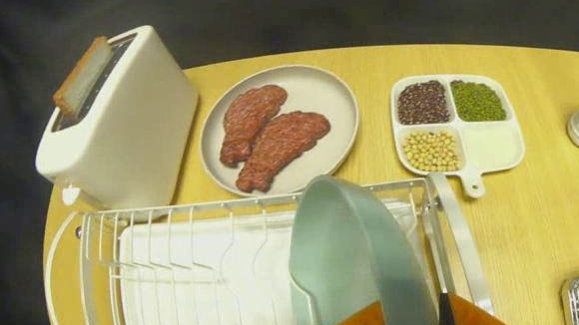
Find the wooden table. Give the pixel, then the depth in centimeters. (Use "can't see it" if it's out of view.) (574, 211), 26 centimetres
What's the range from the camera to the surface at (208, 123)? No need to be exact. Tell me briefly. Roughly 44 centimetres.
